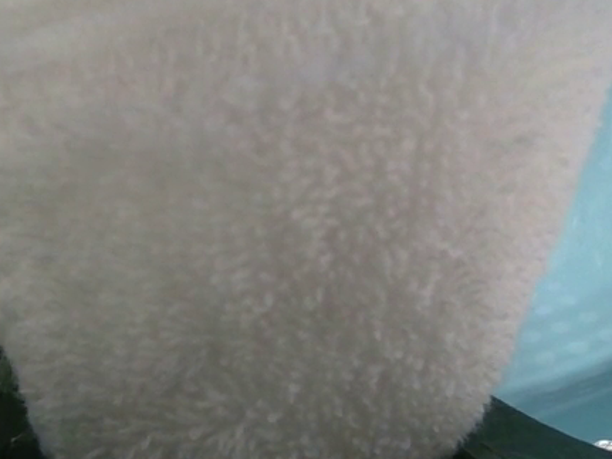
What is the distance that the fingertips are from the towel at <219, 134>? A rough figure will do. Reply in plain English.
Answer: It measures 8 centimeters.
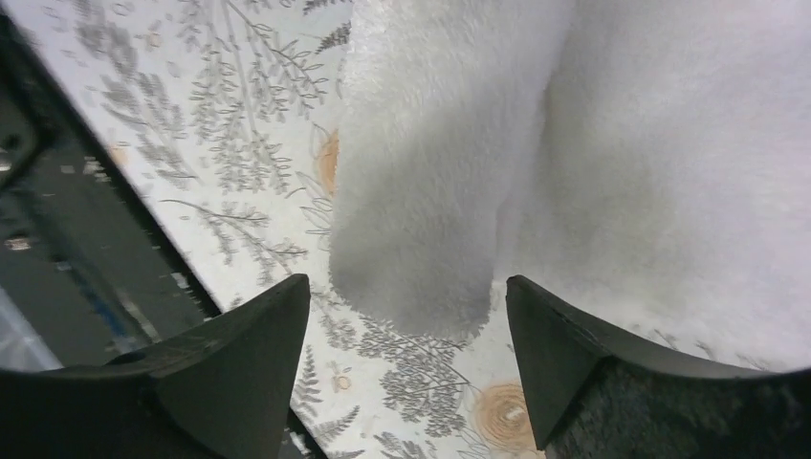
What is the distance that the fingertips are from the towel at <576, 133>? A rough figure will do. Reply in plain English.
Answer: It measures 9 centimeters.
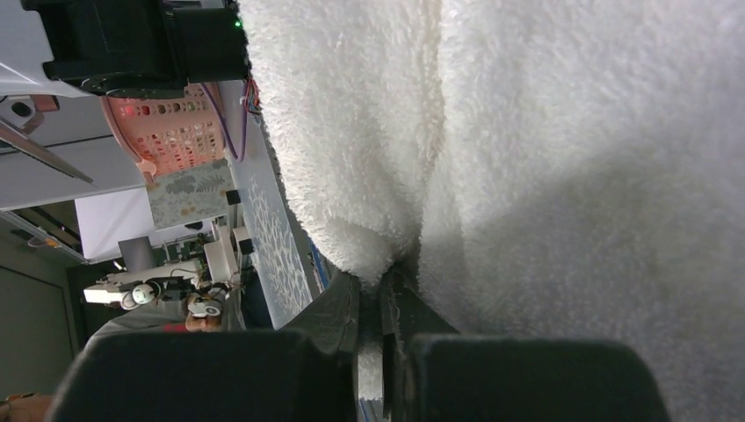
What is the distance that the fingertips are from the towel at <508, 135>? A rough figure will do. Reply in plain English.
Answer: It measures 8 centimeters.
